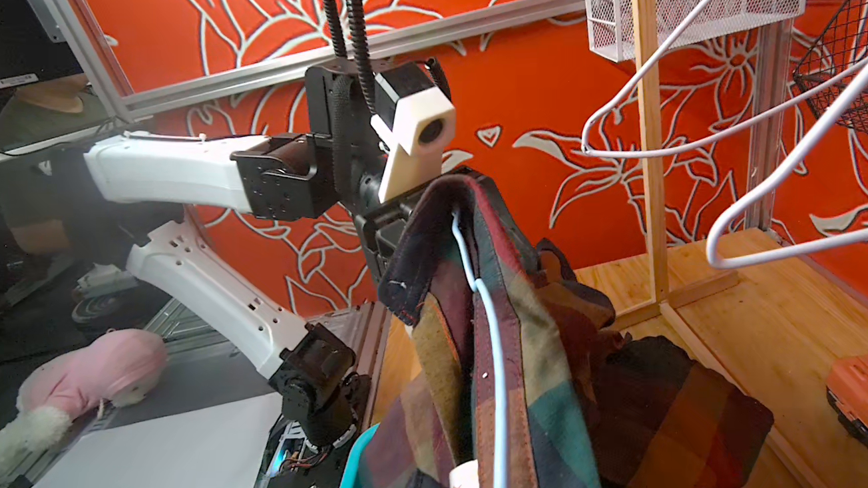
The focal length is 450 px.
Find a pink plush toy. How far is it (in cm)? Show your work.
Pixel: (113, 369)
Opposite edges: (48, 361), (78, 416)
Span in pixels = √((78 − 48)² + (416 − 361)²) = 63 px
Physical span ≈ 10.0 cm
Depth = focal length × physical span ÷ span in pixels = 450 × 10.0 ÷ 63 = 71.4 cm
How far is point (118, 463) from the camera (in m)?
0.653
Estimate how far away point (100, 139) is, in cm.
44.4
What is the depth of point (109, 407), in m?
0.764
